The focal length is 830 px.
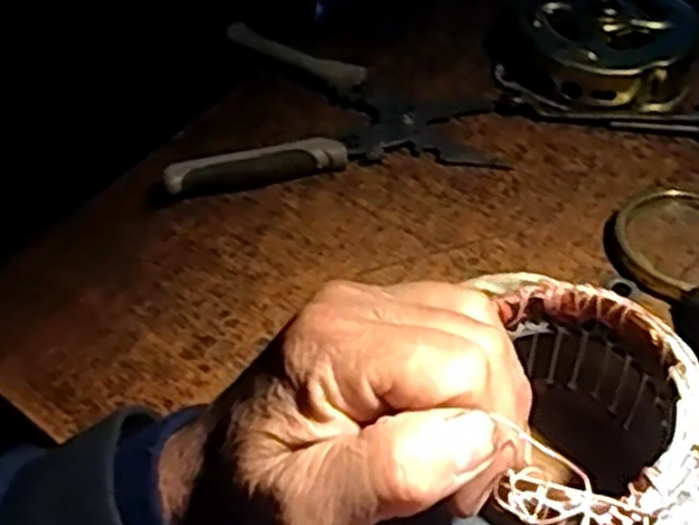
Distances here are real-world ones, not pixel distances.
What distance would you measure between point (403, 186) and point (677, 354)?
0.194 meters

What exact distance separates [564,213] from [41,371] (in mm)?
268

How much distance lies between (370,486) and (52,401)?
0.686 feet

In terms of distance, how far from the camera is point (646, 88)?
0.474 m

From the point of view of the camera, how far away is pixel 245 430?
0.251m

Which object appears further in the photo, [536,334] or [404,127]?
[404,127]

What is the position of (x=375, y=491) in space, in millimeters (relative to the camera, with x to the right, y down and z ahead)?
(7, 59, 227)

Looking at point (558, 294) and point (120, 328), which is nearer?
point (558, 294)

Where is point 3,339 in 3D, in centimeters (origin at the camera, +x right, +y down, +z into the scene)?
(-16.3, 3.5, 40.4)

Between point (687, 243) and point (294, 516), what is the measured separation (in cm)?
26.8

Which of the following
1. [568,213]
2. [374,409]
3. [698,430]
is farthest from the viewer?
[568,213]

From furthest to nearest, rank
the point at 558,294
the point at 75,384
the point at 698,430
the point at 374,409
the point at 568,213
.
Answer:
1. the point at 568,213
2. the point at 75,384
3. the point at 558,294
4. the point at 698,430
5. the point at 374,409

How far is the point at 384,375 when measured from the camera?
0.238 meters

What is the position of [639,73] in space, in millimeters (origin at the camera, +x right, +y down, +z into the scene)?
(166, -109, 462)

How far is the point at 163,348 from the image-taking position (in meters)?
0.395

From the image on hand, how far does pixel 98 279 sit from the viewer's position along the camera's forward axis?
426 mm

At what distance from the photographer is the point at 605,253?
1.375 feet

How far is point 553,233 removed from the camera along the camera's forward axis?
43.0 cm

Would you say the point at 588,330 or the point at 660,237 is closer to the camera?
the point at 588,330

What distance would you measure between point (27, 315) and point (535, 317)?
0.800 feet

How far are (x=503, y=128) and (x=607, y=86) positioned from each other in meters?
0.064

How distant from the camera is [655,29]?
1.590 ft

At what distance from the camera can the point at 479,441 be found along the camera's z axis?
23.6 centimetres
